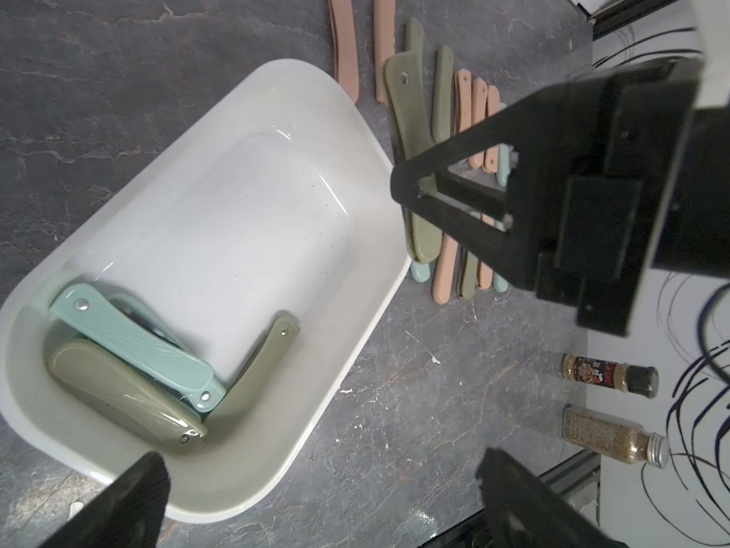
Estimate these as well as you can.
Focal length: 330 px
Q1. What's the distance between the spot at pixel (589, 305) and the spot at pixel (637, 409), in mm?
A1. Looks like 688 mm.

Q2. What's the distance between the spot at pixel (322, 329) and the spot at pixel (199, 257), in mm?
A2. Looks like 107 mm.

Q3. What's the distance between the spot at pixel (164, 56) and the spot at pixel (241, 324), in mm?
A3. Looks like 180 mm.

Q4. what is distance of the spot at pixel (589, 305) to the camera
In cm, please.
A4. Maybe 10.9 cm.

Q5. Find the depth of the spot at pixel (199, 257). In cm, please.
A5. About 22.0 cm.

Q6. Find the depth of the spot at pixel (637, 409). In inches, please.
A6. Approximately 25.0 in.

